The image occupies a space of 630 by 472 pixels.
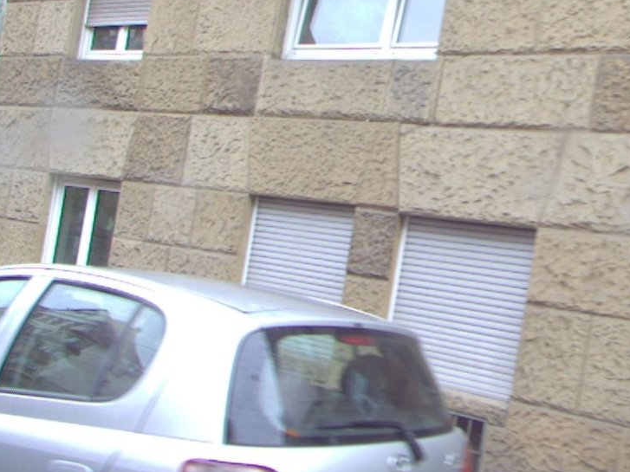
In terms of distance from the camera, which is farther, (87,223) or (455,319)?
(87,223)

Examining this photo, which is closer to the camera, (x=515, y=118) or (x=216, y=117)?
(x=515, y=118)

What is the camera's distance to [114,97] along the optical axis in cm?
1060

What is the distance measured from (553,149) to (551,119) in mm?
262

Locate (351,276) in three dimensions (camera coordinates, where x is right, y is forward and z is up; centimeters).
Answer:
(35, 799, -36)

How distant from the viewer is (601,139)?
6.52 meters

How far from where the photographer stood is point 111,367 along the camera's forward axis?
362cm

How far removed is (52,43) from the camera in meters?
11.6

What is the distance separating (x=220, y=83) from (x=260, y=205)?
1371 mm

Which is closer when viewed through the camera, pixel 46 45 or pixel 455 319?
pixel 455 319

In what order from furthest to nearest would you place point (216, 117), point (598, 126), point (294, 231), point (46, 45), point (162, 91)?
point (46, 45) > point (162, 91) > point (216, 117) > point (294, 231) > point (598, 126)

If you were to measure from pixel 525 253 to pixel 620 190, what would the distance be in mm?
990

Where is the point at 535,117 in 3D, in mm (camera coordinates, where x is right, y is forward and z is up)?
(1822, 6957, 947)

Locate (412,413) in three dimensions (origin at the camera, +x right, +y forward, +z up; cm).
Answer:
(41, 353, -71)

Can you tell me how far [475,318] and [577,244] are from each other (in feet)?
3.73

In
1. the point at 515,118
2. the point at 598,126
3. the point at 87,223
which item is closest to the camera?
the point at 598,126

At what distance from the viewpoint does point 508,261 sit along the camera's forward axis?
704 cm

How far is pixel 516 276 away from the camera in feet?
22.8

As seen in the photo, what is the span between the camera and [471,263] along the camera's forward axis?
24.0 ft

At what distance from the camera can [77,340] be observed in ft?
11.7

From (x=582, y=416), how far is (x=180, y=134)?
5.47 meters

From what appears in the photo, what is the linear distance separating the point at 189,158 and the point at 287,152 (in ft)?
4.60

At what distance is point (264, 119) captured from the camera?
352 inches
